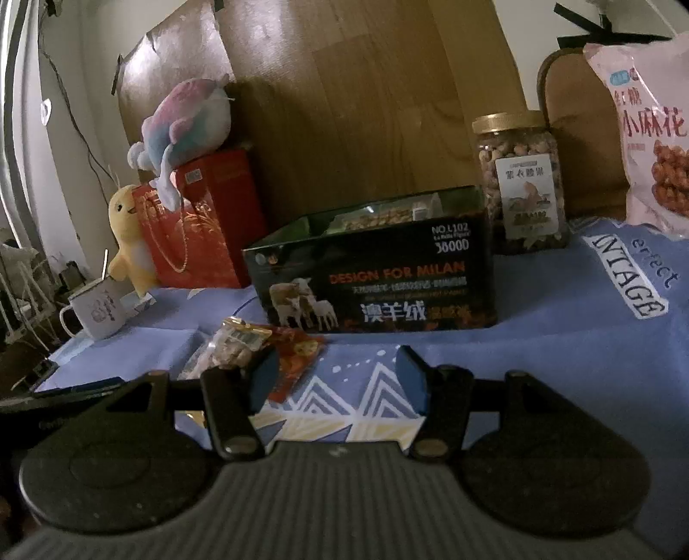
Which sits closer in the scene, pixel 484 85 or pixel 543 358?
pixel 543 358

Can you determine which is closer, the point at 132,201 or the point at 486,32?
the point at 486,32

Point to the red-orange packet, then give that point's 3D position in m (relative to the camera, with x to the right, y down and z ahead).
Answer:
(297, 353), at (-0.028, 0.059, 0.237)

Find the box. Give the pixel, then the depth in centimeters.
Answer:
(379,276), 22.6 centimeters

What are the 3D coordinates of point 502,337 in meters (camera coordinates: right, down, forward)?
(0.112, 0.042, 0.192)

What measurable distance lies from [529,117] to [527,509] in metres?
0.348

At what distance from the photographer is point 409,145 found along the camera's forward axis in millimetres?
399

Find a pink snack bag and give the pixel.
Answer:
(646, 142)

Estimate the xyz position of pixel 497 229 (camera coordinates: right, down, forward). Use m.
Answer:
(0.174, -0.049, 0.311)

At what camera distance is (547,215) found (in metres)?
0.280

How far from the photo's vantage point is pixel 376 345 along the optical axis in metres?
0.223

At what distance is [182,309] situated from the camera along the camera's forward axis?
0.407 metres

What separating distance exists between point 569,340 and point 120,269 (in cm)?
67.2

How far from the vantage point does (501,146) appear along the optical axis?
0.284 m

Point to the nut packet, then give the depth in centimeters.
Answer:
(235,345), 23.1 centimeters

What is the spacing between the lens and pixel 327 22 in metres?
0.343

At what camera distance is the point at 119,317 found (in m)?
0.428

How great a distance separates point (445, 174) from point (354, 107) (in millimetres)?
155

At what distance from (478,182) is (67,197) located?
2.805 ft

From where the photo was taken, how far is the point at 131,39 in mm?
452

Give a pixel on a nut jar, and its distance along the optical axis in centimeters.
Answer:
(519, 181), 27.9 centimeters

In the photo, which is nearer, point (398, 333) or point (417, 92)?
point (398, 333)
